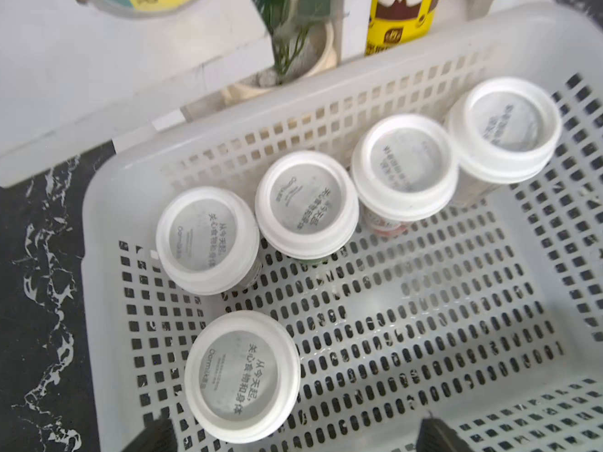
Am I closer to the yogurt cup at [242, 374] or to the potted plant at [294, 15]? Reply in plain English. Of the yogurt cup at [242, 374] and the potted plant at [294, 15], the fingers are closer to the yogurt cup.
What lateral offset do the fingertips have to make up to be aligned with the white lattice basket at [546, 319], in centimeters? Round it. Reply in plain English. Measured sideways from the fingers, the position of the white lattice basket at [546, 319] is 20 cm right.
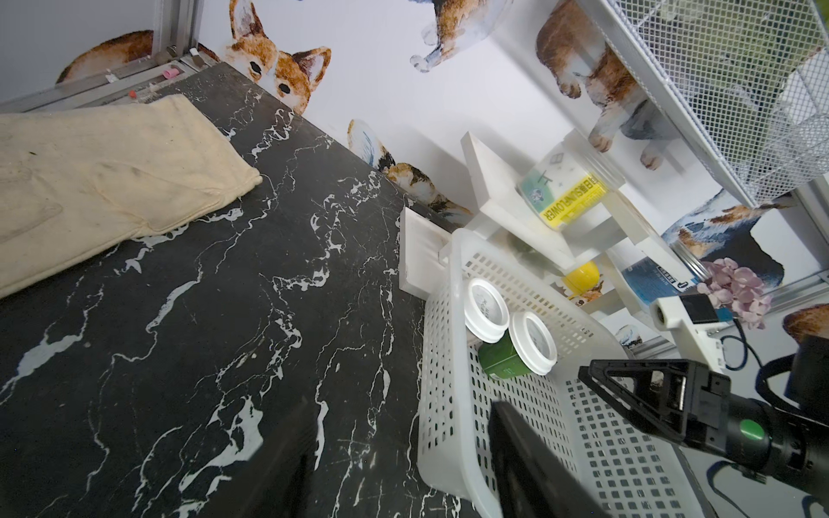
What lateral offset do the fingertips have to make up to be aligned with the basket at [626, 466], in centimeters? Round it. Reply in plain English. Measured sideways from the fingers, the position of the basket at [626, 466] is 28 cm right.
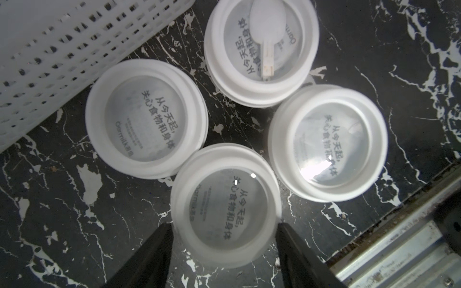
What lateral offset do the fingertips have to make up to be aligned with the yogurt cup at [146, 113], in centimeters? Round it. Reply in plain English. Measured sideways from the fingers, the position of the yogurt cup at [146, 113] is 5 cm left.
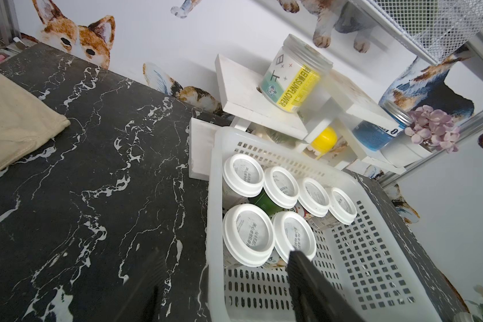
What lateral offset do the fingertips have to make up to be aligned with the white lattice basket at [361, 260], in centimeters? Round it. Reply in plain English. Measured sideways from the fingers, the position of the white lattice basket at [361, 260] is 25 cm right.
